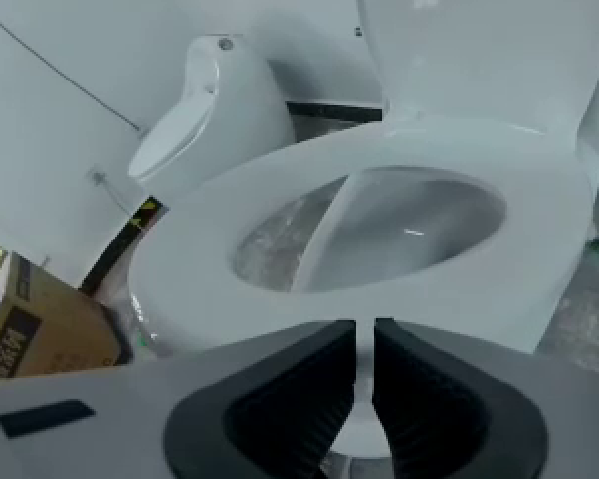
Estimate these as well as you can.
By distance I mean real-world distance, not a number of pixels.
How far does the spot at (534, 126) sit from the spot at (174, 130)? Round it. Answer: 1.05 m.
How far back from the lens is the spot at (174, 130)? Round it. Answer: 1.00 m.
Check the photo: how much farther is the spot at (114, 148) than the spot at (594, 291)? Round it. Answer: 0.98 m.
